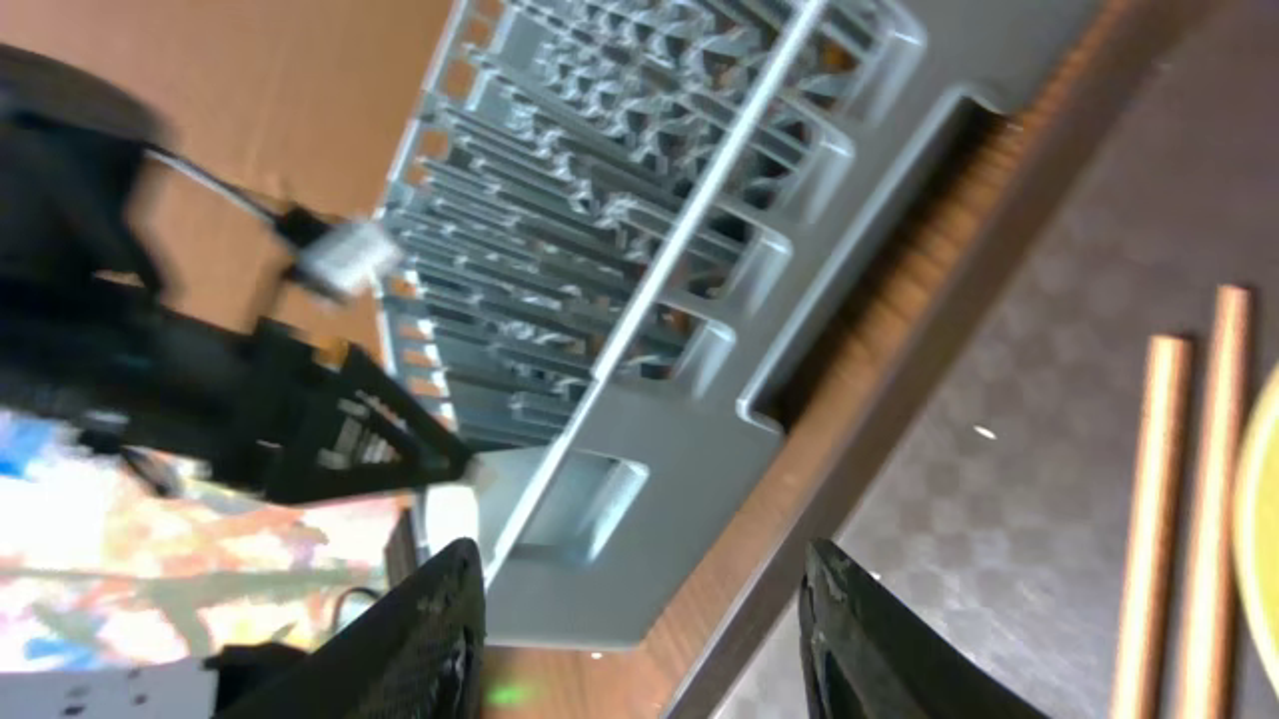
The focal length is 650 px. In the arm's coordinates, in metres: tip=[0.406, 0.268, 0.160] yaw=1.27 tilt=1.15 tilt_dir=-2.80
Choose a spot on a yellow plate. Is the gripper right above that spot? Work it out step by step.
Yellow plate: at (1260, 452)
Where the gripper would land: (1084, 608)
Offset right in the image ≈ 0.050 m
Offset up in the image ≈ 0.034 m
Image right, in the arm's axes = (cos(yaw), sin(yaw)) = (cos(1.27), sin(1.27)) = (0.296, 0.955)
Image up, in the arm's axes = (-sin(yaw), cos(yaw)) = (-0.955, 0.296)
Move = offset right × image right + offset up × image up = 0.050 × (0.296, 0.955) + 0.034 × (-0.955, 0.296) = (-0.018, 0.058) m
New position = tip + move = (0.406, 0.268) + (-0.018, 0.058) = (0.388, 0.326) m
Length of the move = √((-0.018)² + 0.058²) = 0.061 m
Lined up (within 0.02 m)? 0.061 ≥ 0.02, so no
